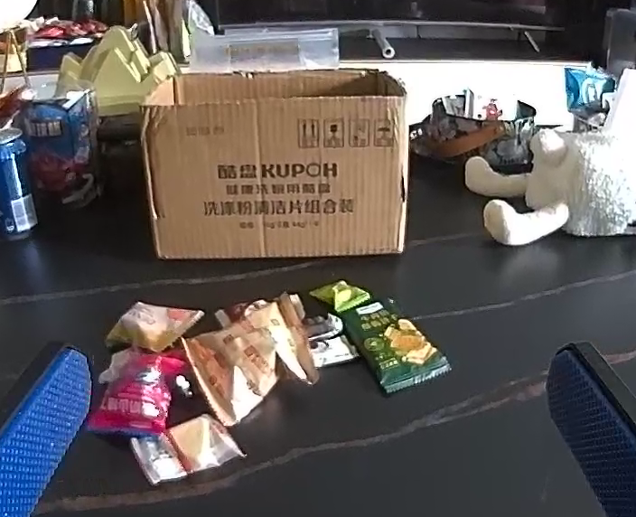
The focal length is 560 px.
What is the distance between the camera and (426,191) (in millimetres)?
648

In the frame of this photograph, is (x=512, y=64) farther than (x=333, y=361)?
Yes

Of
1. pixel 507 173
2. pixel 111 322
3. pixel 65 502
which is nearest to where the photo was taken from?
pixel 65 502

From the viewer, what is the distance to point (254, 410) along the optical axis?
355 millimetres

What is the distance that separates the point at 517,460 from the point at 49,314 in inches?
14.84

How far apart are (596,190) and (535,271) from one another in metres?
0.111

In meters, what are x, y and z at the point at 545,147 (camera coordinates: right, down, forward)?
(0.236, -0.109, 0.535)

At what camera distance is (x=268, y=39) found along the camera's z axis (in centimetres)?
67.7

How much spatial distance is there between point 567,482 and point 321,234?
0.987ft

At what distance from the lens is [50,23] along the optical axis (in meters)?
1.588

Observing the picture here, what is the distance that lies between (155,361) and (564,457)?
0.864 feet

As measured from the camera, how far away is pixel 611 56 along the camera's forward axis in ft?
4.972

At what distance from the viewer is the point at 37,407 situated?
0.089m

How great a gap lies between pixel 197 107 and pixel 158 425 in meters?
0.254

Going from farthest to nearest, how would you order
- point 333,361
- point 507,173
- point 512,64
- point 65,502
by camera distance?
1. point 512,64
2. point 507,173
3. point 333,361
4. point 65,502

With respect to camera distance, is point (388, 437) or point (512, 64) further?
point (512, 64)

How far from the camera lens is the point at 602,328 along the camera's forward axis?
0.409 metres

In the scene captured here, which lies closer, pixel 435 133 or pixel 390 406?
pixel 390 406

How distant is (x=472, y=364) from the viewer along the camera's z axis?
15.27 inches

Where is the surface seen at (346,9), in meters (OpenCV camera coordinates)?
(0.096, -0.824, 1.722)

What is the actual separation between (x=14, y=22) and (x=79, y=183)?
0.874 ft

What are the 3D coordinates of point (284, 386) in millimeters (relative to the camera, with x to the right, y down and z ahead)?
(-23, 88, 376)

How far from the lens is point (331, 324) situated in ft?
1.343
